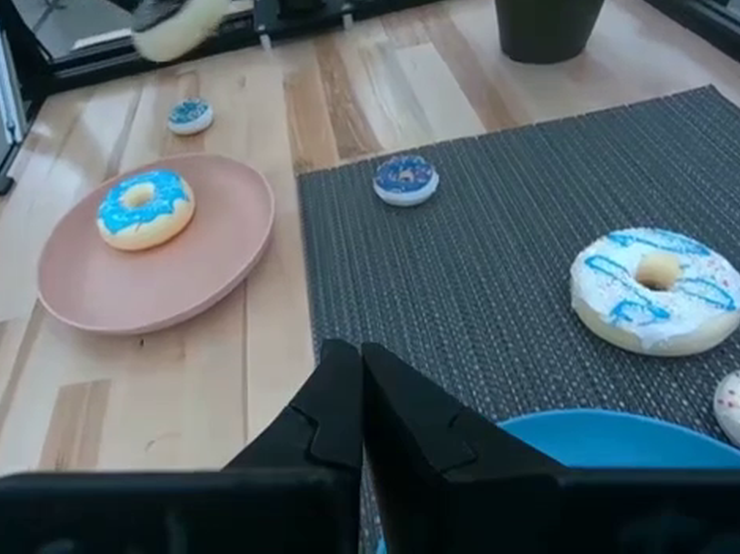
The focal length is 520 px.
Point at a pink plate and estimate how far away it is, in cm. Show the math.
Pixel: (115, 292)
Edge pixels: (43, 303), (270, 189)
Apparent span = √((270 - 43)² + (303 - 189)²) = 254 px
True span ≈ 19.0 cm
Distance from the camera = focal length · true span / apparent span = 520 · 19.0 / 254 = 38.9 cm
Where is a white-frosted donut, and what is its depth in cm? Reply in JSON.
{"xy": [657, 288], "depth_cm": 28.5}
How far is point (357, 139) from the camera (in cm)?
47.4
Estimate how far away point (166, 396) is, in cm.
32.6
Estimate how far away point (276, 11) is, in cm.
66.0
